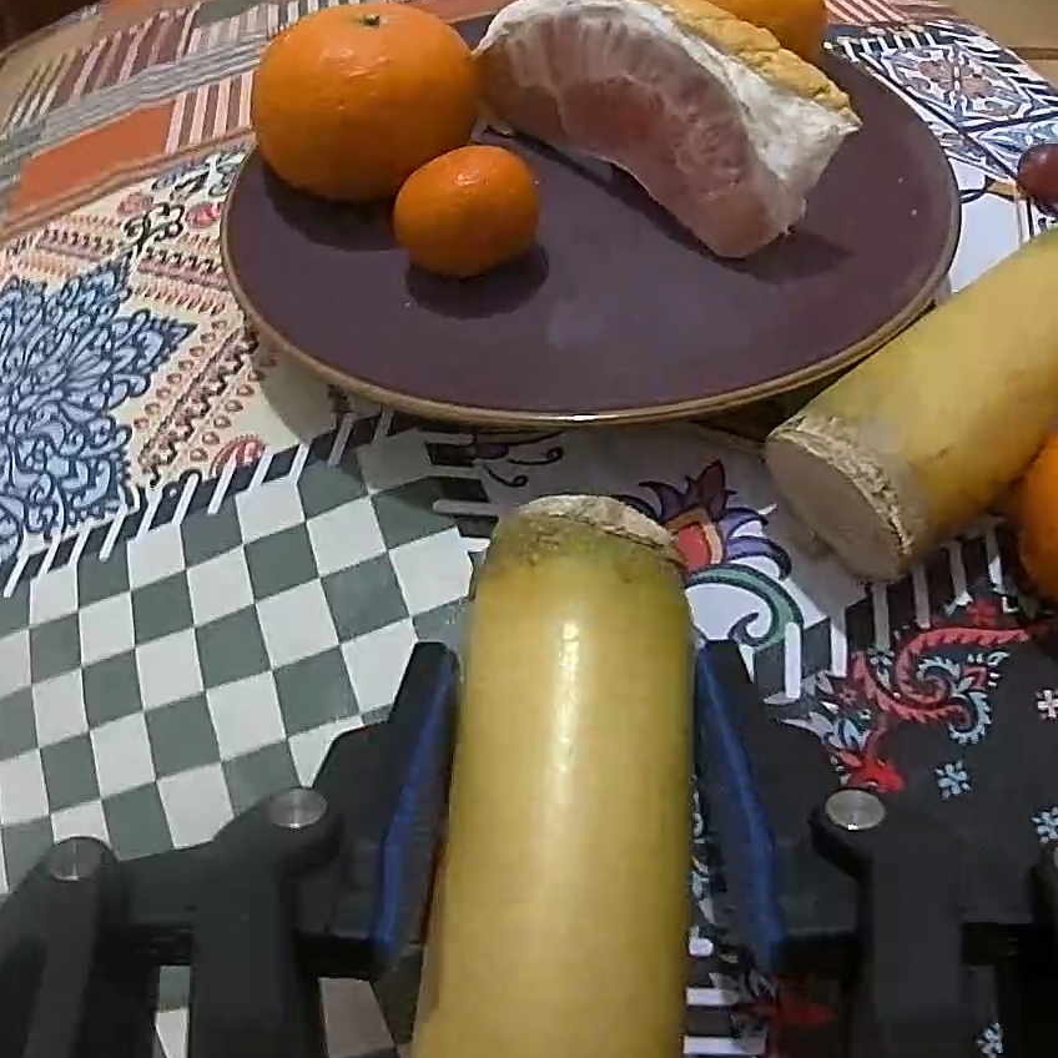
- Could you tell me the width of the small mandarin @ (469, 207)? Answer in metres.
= 0.034
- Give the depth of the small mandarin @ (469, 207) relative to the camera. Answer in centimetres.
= 15.9
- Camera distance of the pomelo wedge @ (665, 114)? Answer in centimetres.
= 16.7
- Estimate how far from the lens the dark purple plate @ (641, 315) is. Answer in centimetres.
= 17.0
